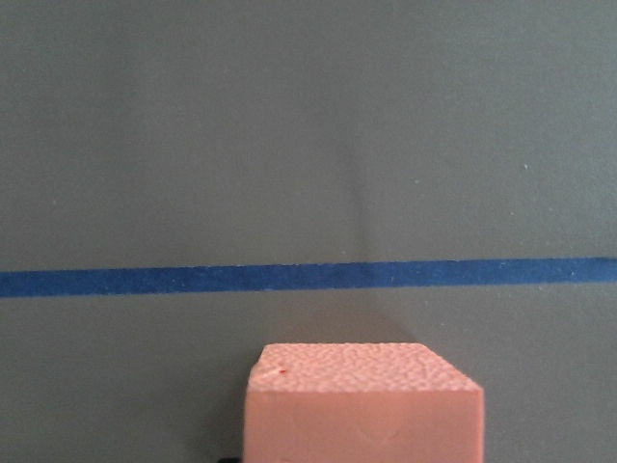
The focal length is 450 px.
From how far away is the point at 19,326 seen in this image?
0.168m

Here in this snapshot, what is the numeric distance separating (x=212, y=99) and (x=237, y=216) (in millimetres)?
47

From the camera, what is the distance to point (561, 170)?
6.97 inches

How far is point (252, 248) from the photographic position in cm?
17.2

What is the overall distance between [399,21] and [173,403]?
0.172 m

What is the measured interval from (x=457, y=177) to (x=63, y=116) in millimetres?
155

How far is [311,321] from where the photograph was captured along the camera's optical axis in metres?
0.171

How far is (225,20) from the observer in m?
0.178

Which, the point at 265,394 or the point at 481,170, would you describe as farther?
the point at 481,170

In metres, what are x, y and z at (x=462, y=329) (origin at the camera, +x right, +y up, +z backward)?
(0.059, -0.037, -0.172)

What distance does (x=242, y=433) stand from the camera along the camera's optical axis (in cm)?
16.7

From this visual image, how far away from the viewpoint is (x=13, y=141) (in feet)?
0.566

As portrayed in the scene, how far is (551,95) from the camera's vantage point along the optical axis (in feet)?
0.587

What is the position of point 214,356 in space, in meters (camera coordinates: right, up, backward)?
(-0.036, -0.046, -0.169)

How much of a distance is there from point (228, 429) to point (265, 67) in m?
0.140

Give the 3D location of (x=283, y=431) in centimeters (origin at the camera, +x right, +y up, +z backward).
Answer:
(-0.6, -4.9, -11.0)

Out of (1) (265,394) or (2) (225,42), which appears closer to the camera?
(1) (265,394)

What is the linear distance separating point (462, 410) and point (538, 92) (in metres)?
0.132

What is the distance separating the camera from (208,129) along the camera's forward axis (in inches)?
6.88

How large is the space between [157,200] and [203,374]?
0.225 ft
